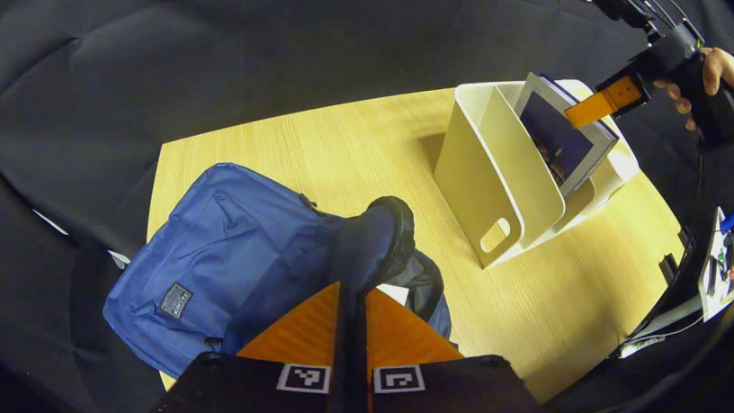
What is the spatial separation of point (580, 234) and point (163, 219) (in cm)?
78.5

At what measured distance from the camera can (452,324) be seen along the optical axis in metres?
0.374

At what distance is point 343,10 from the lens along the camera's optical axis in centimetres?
35.4

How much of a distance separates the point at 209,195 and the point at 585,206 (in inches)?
21.35

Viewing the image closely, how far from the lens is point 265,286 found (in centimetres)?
30.4

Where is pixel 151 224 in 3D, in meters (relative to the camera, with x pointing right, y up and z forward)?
(-0.389, -0.051, 0.418)

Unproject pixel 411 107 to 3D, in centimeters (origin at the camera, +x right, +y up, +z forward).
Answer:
(10.2, 24.5, 59.6)

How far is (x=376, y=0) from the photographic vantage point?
34.7cm

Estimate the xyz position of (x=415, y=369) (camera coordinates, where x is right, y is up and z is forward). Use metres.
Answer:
(0.015, -0.056, 0.072)

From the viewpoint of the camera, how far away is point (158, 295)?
0.860 ft

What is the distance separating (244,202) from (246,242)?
0.064m

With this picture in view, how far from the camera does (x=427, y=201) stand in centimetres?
48.4

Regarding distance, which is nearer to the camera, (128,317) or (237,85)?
(128,317)

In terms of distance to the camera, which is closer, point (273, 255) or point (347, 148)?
point (273, 255)

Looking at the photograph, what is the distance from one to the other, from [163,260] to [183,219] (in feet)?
0.228

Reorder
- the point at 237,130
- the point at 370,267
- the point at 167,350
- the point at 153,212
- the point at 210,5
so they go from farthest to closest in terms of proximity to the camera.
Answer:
the point at 237,130
the point at 153,212
the point at 210,5
the point at 167,350
the point at 370,267

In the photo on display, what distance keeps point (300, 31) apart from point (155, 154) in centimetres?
43.6

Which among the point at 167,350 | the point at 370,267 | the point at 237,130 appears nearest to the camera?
the point at 370,267

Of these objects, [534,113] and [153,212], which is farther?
[153,212]

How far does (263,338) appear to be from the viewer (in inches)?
3.62

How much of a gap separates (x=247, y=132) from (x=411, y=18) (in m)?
0.413

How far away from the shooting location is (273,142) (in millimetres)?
532

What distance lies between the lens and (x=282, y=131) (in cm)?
54.6
